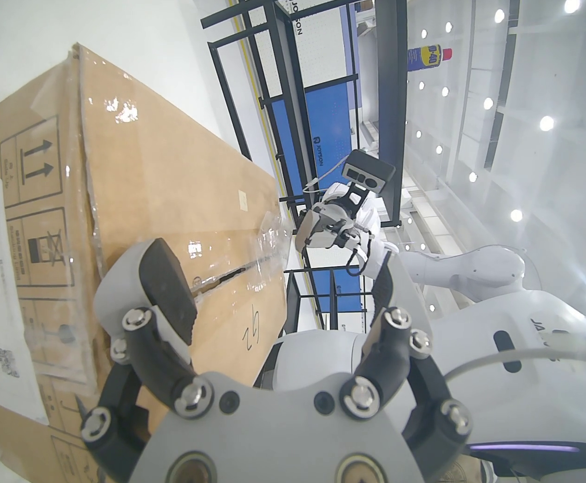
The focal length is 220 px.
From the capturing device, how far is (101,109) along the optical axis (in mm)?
83

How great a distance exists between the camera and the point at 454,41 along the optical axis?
3.930 metres

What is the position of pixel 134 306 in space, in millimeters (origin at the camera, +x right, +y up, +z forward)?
(-55, -23, 72)

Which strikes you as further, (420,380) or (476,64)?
(476,64)

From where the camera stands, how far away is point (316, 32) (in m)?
2.290

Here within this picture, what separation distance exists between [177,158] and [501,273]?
65.3 centimetres

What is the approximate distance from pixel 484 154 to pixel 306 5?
162.51 inches

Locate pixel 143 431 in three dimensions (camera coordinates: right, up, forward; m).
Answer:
(-0.050, -0.064, 0.066)

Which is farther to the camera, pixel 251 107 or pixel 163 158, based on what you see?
pixel 251 107

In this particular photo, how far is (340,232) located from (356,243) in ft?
0.121

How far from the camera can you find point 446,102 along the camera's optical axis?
4.603 metres

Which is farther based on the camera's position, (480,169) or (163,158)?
(480,169)

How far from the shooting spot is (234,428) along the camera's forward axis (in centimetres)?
5.0

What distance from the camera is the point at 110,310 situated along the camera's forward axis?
7.1 cm

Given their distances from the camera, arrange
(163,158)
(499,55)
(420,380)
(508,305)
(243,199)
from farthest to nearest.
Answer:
(499,55) → (508,305) → (243,199) → (163,158) → (420,380)

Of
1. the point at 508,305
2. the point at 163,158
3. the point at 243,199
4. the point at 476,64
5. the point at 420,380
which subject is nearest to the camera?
the point at 420,380

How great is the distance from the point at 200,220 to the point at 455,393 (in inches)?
17.96

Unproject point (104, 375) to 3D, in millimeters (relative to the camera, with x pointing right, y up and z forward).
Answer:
(-79, -56, 83)

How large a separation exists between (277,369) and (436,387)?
1.807 ft

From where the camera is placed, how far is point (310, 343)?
0.552 metres

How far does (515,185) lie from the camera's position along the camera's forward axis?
3.714 metres

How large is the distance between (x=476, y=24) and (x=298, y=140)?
17.474ft

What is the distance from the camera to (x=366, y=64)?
2825 mm
